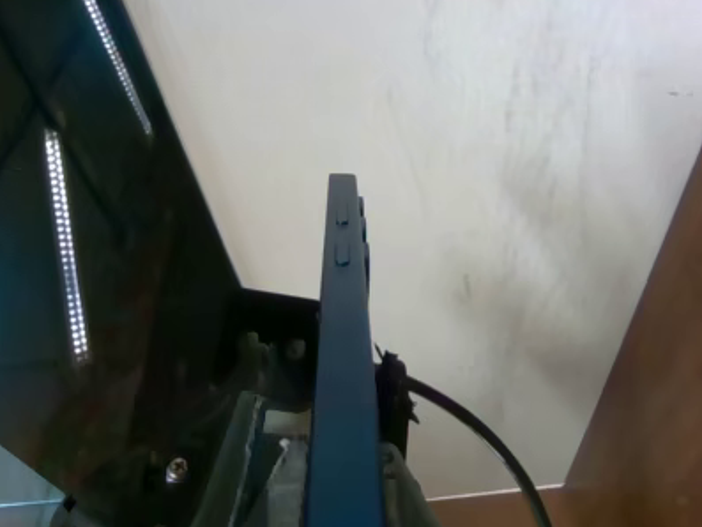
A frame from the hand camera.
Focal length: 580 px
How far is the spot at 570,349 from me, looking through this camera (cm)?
approx. 60.7 centimeters
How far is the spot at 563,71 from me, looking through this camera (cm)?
approx. 36.9 centimeters
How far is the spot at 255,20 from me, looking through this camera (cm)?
approx. 34.0 centimeters
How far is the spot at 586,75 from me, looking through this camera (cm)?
approx. 37.2 centimeters
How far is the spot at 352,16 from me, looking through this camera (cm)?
approx. 34.1 centimeters
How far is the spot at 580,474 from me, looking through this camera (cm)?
approx. 79.2 centimeters
